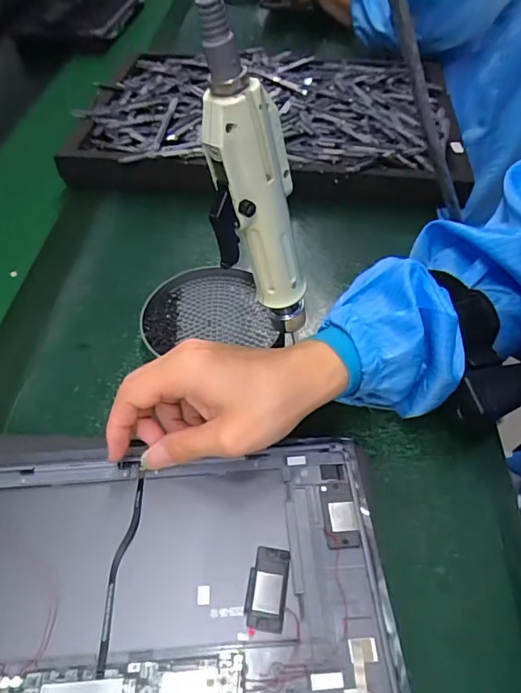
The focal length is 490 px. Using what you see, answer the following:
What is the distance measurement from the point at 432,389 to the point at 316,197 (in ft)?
0.847

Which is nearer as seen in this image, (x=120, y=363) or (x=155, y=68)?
(x=120, y=363)

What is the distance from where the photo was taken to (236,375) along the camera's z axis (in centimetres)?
27.2

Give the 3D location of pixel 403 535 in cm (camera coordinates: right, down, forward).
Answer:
(8.7, 11.4, 30.0)

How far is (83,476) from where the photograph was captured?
0.981 ft

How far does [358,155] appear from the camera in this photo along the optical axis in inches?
20.06

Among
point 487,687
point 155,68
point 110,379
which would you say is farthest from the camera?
point 155,68

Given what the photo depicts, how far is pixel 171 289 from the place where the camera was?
0.426m

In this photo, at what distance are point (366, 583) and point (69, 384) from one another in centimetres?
25.2

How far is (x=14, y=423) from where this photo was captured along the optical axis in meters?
0.353

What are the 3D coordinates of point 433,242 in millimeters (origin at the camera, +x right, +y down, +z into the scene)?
(127, -76, 366)

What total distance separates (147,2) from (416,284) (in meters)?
0.858

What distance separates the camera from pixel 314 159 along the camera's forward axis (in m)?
0.513

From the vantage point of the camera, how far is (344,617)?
25.0cm

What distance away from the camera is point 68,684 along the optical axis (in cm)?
23.1

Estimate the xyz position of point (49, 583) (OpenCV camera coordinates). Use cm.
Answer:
(-11.4, 12.9, 26.6)

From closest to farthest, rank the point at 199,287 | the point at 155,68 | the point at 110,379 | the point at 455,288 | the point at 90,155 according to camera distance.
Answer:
the point at 455,288 → the point at 110,379 → the point at 199,287 → the point at 90,155 → the point at 155,68

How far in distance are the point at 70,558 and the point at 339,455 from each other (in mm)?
166

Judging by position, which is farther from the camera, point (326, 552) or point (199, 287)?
point (199, 287)

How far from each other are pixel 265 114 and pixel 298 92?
350 millimetres

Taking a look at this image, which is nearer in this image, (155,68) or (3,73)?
(155,68)

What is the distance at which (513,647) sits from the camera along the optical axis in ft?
0.868

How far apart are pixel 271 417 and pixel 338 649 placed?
118mm
